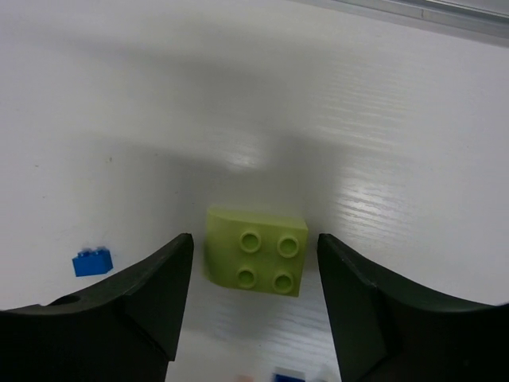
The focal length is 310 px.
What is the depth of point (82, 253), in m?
0.159
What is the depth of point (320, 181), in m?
0.148
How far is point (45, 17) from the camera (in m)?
0.144
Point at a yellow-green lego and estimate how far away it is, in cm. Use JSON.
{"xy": [255, 251], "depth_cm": 13.3}
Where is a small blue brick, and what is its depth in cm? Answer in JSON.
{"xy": [89, 263], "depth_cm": 15.5}
